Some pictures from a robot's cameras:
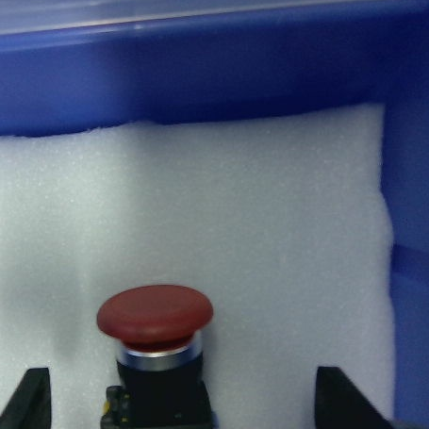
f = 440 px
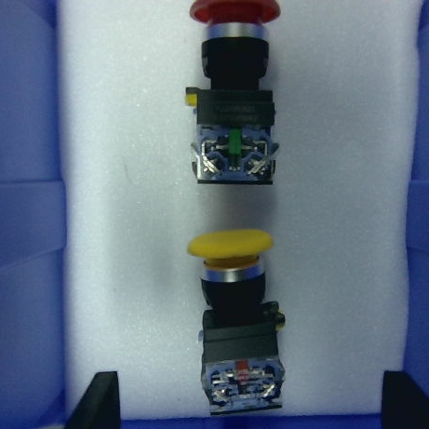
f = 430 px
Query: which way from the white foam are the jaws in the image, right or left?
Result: left
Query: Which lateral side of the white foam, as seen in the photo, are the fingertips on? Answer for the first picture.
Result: right
